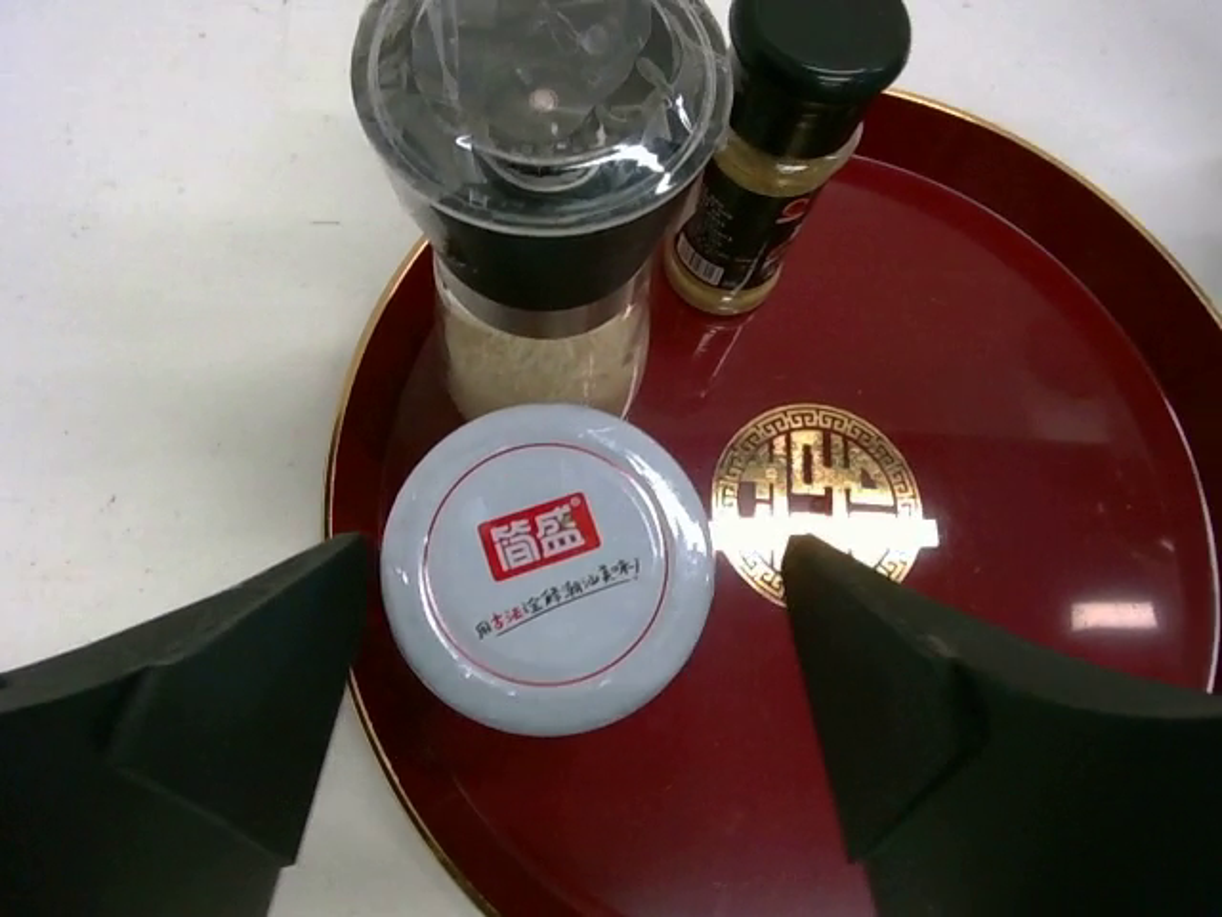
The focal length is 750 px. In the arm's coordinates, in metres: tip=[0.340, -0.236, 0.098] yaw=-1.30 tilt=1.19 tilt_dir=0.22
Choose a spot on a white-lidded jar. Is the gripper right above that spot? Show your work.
White-lidded jar: at (548, 545)
Spot straight below the gripper: (573, 552)
Error right in the image ≈ -0.006 m
Error up in the image ≈ -0.002 m
Image right, in the arm's axes = (cos(yaw), sin(yaw)) = (cos(-1.30), sin(-1.30)) = (0.267, -0.964)
Image up, in the arm's axes = (-sin(yaw), cos(yaw)) = (0.964, 0.267)
Move = error right · image right + error up · image up = -0.006 · (0.267, -0.964) + (-0.002) · (0.964, 0.267) = (-0.004, 0.005) m
Target = tip + move = (0.340, -0.236) + (-0.004, 0.005) = (0.336, -0.231) m
Distance to move = √((-0.004)² + 0.005²) = 0.006 m
Lined up (within 0.02 m)? 0.006 < 0.02, so yes
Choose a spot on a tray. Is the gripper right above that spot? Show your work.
Tray: at (974, 377)
Spot straight below the gripper: (573, 552)
Error right in the image ≈ 0.146 m
Error up in the image ≈ 0.079 m
Image right, in the arm's axes = (cos(yaw), sin(yaw)) = (cos(-1.30), sin(-1.30)) = (0.267, -0.964)
Image up, in the arm's axes = (-sin(yaw), cos(yaw)) = (0.964, 0.267)
Move = error right · image right + error up · image up = 0.146 · (0.267, -0.964) + 0.079 · (0.964, 0.267) = (0.115, -0.120) m
Target = tip + move = (0.340, -0.236) + (0.115, -0.120) = (0.455, -0.356) m
Distance to move = √(0.115² + (-0.120)²) = 0.166 m
Lined up (within 0.02 m)? 0.166 ≥ 0.02, so no
